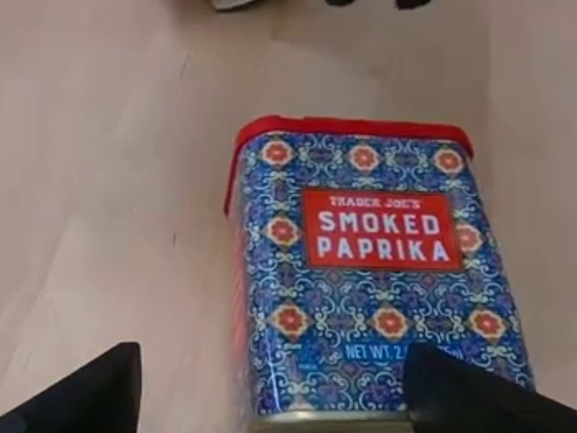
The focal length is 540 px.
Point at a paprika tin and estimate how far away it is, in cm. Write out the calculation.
Position in the image: (371, 288)
Edges: (240, 290), (507, 277)
Size in pixels = √((507 - 240)² + (290 - 277)²) = 267 px
Physical size ≈ 6.5 cm
Depth = focal length × physical size / size in pixels = 540 × 6.5 / 267 = 13.1 cm
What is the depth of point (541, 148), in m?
0.213
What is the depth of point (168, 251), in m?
0.177
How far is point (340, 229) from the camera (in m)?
0.131
